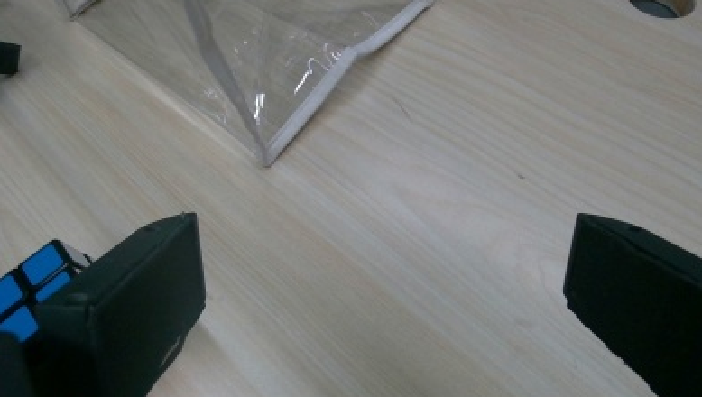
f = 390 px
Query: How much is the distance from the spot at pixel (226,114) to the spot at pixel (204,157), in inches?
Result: 1.5in
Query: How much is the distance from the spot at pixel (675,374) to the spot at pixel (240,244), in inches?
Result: 8.0in
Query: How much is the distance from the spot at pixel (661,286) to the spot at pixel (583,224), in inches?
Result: 0.8in
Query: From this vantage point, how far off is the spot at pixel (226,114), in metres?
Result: 0.277m
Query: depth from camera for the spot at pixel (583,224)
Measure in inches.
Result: 3.4in
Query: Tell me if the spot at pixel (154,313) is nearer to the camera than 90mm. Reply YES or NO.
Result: YES
